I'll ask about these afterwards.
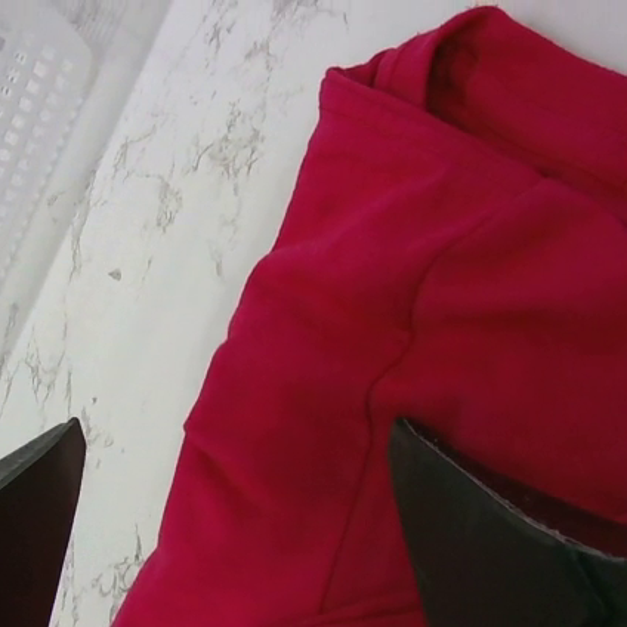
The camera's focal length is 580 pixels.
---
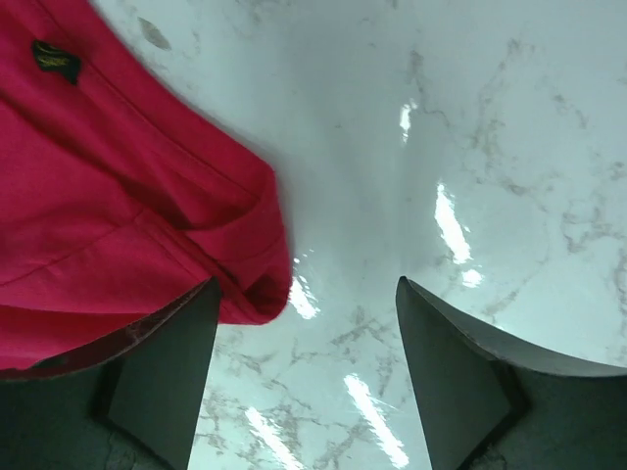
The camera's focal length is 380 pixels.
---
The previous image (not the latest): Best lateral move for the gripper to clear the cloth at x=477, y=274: left.
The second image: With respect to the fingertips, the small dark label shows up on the left side of the frame.
